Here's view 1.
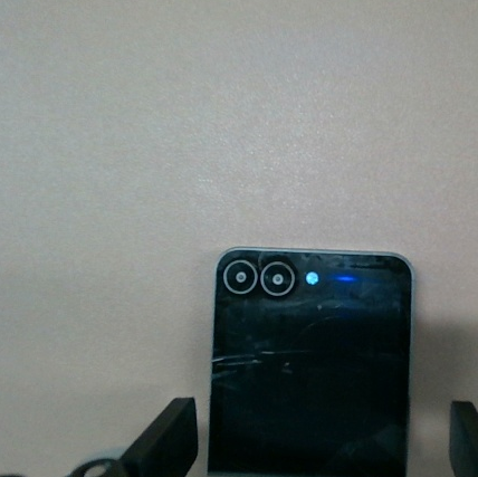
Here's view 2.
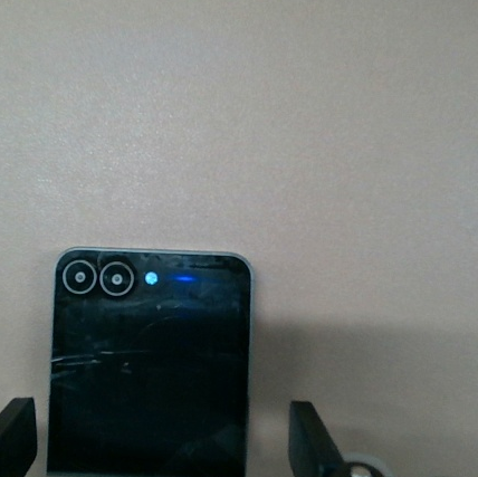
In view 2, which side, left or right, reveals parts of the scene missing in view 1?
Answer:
Right.
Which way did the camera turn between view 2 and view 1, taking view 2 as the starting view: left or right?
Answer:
Left.
